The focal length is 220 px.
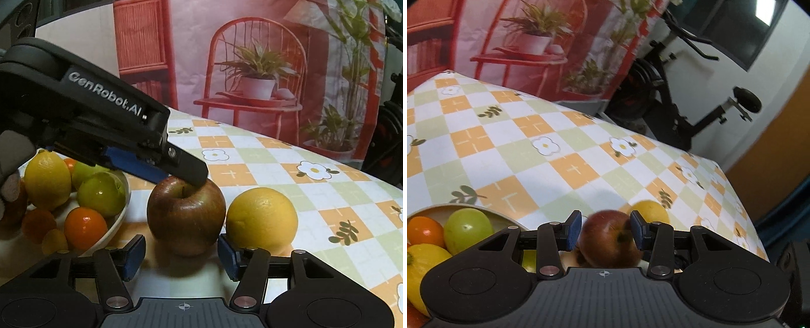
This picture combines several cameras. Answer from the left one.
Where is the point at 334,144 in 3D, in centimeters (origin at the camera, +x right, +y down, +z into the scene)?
(66.0, -10.9, 93.2)

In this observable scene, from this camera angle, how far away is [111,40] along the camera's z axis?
904mm

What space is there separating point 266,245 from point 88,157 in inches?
5.80

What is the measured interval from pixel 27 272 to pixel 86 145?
4.42 inches

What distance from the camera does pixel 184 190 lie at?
158 millimetres

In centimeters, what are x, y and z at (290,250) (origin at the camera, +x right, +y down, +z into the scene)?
(8.0, 7.4, 17.0)

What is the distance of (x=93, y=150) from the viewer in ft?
0.50

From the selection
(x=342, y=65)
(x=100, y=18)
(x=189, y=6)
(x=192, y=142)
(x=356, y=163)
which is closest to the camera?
(x=192, y=142)

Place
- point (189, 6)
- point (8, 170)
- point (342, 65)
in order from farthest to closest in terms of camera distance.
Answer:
1. point (342, 65)
2. point (189, 6)
3. point (8, 170)

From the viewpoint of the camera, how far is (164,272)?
153mm

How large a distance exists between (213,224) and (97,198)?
0.339 feet

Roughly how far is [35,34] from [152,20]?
0.80m

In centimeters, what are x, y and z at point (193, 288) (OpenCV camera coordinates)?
(-0.4, 9.0, 13.9)

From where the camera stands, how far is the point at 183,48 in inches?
27.92

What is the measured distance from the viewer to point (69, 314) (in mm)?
39

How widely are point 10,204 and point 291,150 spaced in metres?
0.41

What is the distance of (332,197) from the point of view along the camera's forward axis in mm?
239

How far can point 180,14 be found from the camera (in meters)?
0.64

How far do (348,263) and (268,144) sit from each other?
255mm

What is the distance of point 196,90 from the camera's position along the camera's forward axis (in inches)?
31.23

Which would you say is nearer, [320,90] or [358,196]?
[358,196]

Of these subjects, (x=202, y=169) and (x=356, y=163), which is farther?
(x=356, y=163)

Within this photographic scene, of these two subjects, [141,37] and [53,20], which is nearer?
[141,37]
